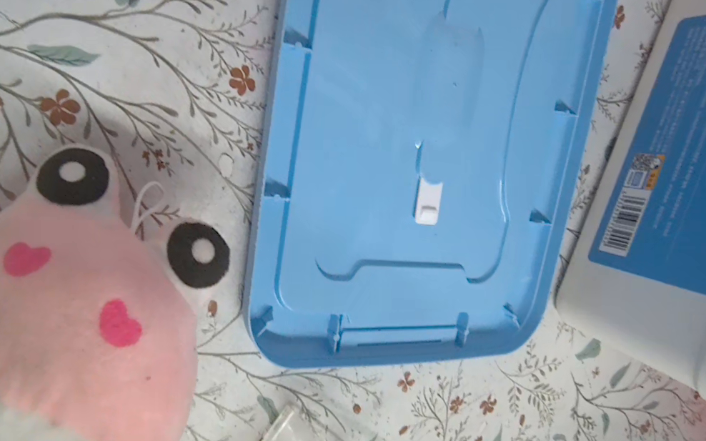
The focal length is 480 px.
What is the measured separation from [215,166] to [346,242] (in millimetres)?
93

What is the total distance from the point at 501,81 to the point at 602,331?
0.607 ft

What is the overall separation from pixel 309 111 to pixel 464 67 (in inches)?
4.43

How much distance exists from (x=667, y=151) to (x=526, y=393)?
0.20 metres

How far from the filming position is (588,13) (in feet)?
1.20

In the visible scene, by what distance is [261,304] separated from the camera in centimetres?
27.4

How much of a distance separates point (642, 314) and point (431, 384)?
144mm

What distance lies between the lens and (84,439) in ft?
0.50

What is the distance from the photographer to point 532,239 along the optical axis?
386 mm

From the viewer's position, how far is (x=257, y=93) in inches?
9.83

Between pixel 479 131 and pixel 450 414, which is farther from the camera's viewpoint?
pixel 450 414

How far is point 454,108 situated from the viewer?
1.050ft

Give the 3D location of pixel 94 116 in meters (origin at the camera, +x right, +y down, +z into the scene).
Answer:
(-0.121, -0.046, 0.205)

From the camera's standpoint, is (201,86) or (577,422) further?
(577,422)

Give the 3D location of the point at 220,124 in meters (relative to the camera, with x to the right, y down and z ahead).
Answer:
(-0.071, -0.047, 0.241)

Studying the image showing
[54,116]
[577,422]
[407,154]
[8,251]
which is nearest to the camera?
[8,251]

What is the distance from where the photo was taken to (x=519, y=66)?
343 millimetres

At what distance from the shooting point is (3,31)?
0.584 ft

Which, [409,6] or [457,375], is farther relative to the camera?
[457,375]

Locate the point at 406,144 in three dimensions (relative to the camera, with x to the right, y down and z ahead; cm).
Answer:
(2.9, -4.4, 30.5)

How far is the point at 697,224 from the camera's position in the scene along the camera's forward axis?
1.156ft

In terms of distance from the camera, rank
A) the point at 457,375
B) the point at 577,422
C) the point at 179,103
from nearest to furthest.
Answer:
the point at 179,103
the point at 457,375
the point at 577,422

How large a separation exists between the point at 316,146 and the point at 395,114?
0.183 ft
